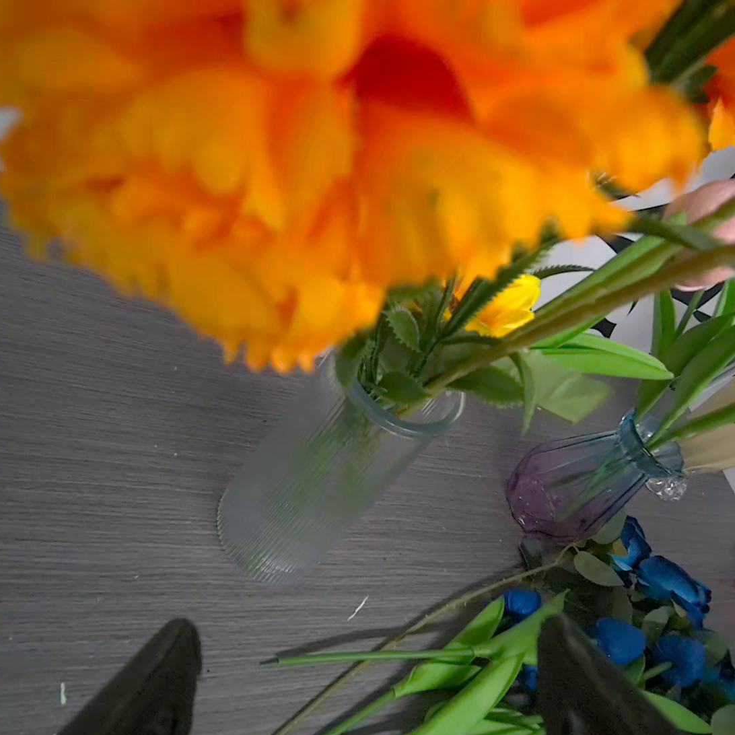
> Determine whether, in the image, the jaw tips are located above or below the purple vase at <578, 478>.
Below.
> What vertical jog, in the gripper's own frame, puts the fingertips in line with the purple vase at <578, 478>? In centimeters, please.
Down by 15.9 centimeters.
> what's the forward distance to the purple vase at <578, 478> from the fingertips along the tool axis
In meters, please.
About 0.262 meters.
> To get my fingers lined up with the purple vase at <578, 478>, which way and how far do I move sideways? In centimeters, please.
Right by 19.5 centimeters.
